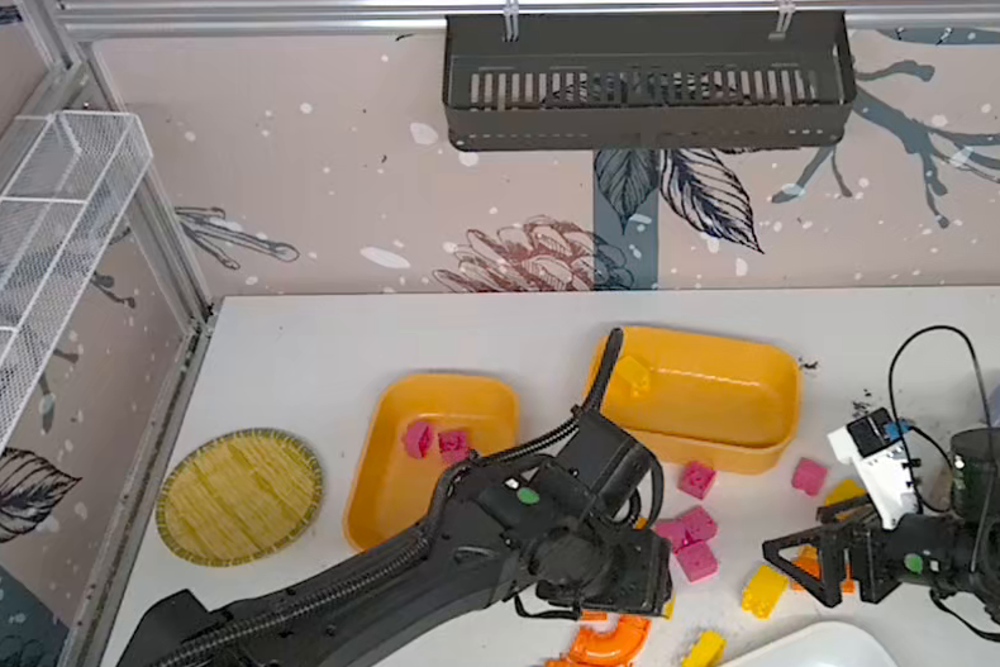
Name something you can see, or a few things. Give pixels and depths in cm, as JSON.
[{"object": "small yellow lego brick", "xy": [704, 654], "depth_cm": 90.1}]
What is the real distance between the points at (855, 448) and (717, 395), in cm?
38.7
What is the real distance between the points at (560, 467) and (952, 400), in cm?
65.7
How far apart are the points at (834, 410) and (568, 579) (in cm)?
53.8
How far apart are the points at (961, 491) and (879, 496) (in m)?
0.07
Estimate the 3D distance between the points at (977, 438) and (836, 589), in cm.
16.3
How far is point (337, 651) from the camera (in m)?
0.49
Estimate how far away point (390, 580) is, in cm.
52.3
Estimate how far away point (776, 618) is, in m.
0.95
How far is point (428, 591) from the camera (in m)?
0.54
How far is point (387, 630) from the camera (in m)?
0.52
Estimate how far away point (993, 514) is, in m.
0.66
